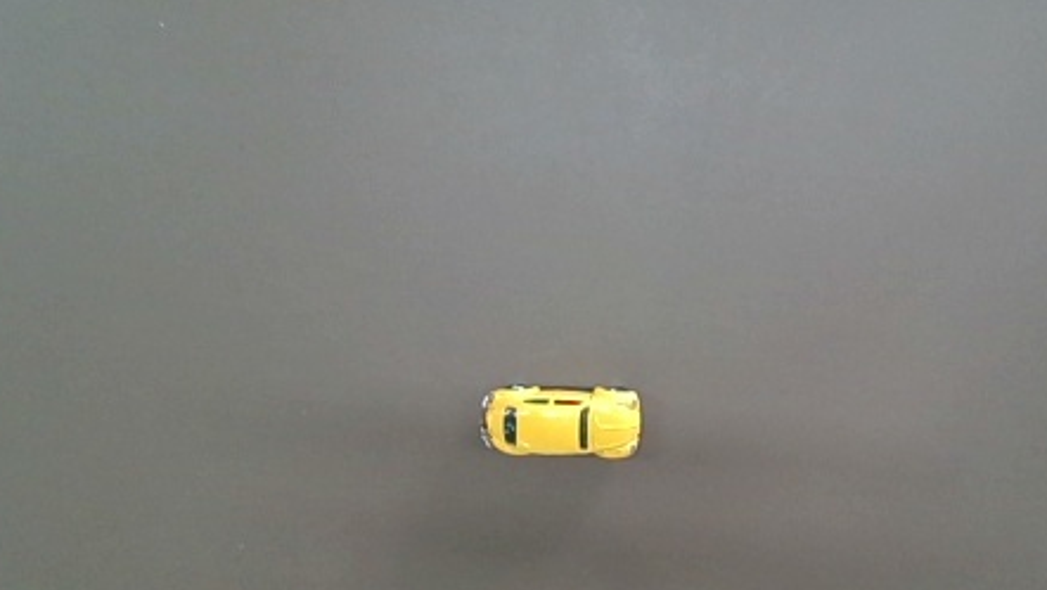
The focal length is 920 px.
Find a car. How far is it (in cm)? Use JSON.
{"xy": [560, 422], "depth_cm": 61.5}
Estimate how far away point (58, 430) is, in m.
0.66
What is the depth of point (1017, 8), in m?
0.62
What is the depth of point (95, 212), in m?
0.64
